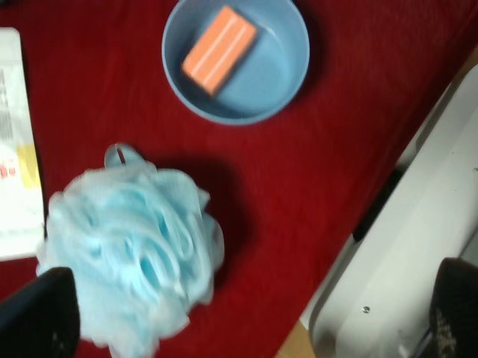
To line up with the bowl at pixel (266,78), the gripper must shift right.
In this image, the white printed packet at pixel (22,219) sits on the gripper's left.
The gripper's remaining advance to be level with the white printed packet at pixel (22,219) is 25.3 cm.
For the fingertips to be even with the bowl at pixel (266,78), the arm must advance 30.4 cm.
